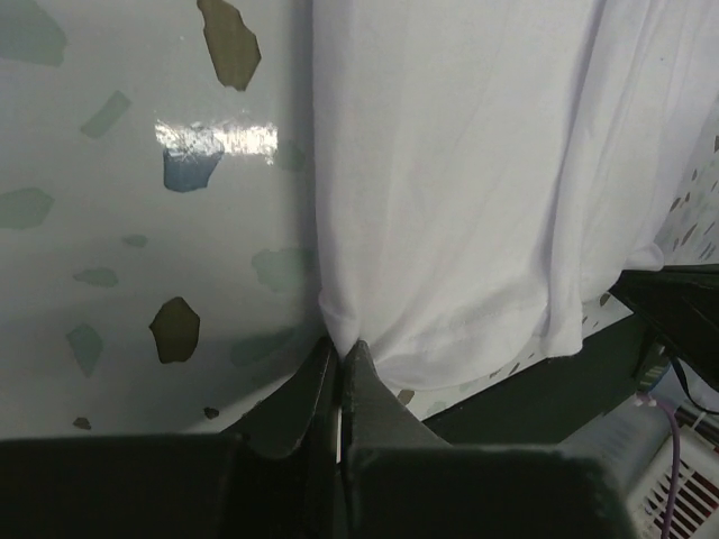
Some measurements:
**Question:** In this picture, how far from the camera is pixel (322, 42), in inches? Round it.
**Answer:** 4

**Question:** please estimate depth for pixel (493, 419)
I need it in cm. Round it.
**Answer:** 27

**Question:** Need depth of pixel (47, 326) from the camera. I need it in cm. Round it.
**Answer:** 10

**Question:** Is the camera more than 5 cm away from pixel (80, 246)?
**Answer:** Yep

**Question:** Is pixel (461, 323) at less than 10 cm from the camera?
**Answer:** Nope

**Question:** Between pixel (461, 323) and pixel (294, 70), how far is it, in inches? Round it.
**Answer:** 5

